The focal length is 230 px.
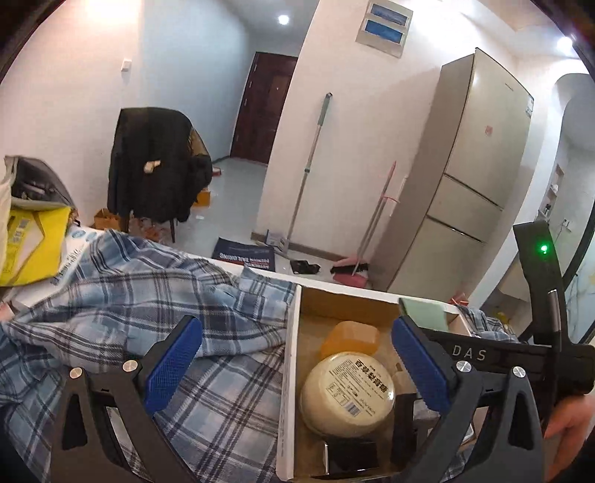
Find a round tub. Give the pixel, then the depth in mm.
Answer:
[348,393], 136 mm

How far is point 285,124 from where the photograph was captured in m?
1.333

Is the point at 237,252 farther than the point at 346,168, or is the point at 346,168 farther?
the point at 237,252

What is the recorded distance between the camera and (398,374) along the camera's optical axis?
20.2cm

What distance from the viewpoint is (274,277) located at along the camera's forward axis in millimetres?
310

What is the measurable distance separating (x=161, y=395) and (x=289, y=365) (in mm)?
110

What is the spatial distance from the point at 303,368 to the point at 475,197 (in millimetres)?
1290

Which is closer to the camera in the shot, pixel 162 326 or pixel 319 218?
pixel 162 326

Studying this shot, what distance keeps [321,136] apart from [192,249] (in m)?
1.149

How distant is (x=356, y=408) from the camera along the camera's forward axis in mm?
126

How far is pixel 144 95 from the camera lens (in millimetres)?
1272

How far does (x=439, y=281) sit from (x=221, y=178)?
2.753m

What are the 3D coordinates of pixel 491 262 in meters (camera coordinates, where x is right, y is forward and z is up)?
(1.391, 1.193, -0.083)

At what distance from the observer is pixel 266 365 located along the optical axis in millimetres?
193

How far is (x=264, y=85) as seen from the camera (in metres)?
3.197

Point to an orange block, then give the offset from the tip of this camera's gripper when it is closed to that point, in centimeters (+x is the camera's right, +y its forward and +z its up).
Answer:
[351, 336], offset (4.4, 4.1, -3.4)

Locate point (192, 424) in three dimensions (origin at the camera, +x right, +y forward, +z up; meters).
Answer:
(-0.081, 0.124, -0.133)

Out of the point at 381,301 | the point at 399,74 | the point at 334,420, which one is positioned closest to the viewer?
the point at 334,420

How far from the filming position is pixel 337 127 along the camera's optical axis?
4.304 ft
